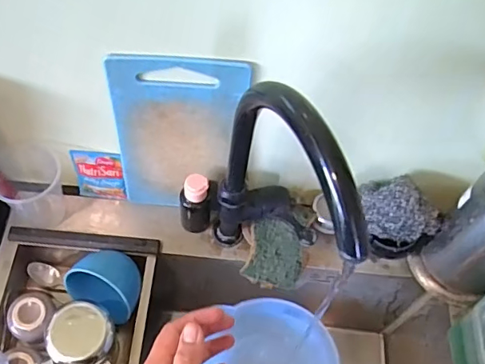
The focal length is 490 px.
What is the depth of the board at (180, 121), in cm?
56.7
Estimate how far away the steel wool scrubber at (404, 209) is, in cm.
57.5
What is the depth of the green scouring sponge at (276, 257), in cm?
62.2
